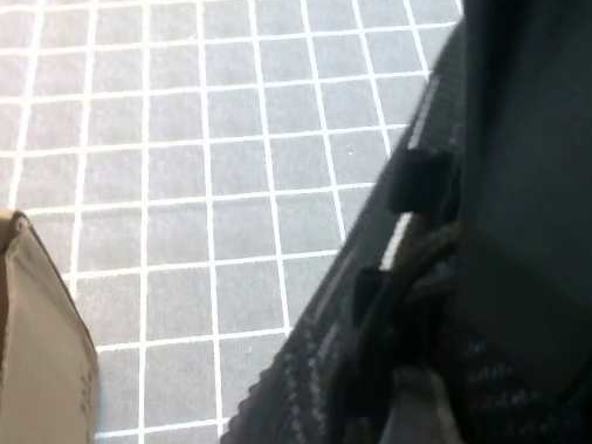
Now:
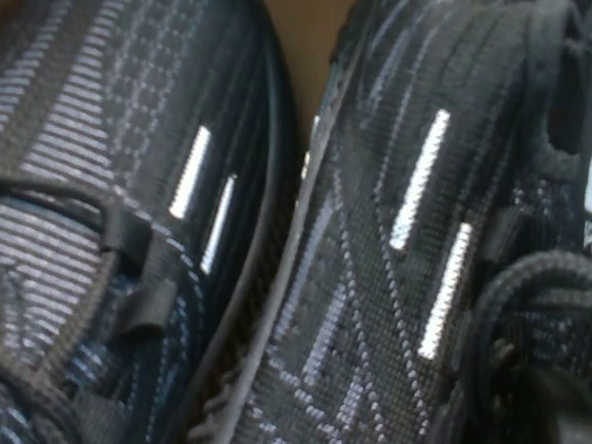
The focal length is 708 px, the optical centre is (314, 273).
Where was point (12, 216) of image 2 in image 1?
out of view
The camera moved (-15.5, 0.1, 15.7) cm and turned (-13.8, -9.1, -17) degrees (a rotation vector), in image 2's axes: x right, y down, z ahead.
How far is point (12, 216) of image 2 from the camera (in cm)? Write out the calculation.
Match in image 1: out of view, so can't triangulate
Depth by eye ~ 13.7 cm
